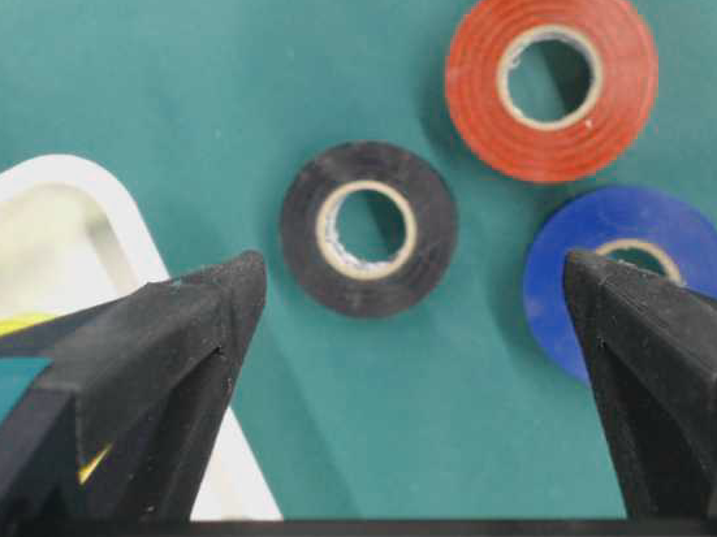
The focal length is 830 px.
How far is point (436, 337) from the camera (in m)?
0.333
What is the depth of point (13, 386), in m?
0.093
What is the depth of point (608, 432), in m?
0.140
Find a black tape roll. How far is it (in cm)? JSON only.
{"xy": [305, 233], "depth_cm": 31.9}
